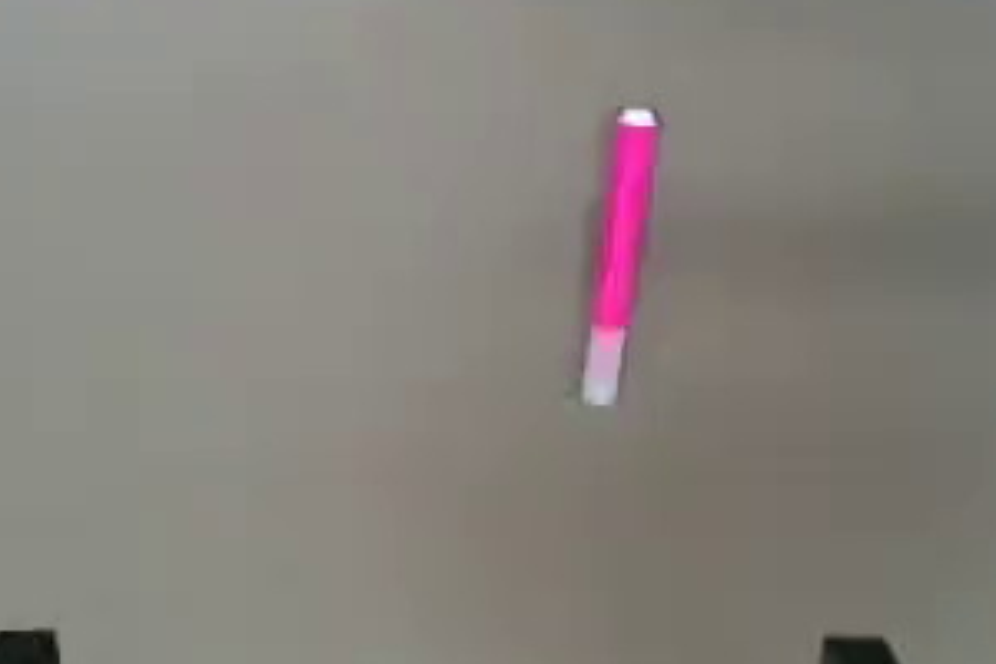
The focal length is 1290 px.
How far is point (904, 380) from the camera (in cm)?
58.8
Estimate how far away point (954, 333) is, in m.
0.58
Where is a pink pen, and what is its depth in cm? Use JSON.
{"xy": [622, 253], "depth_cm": 56.5}
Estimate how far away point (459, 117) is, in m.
0.56
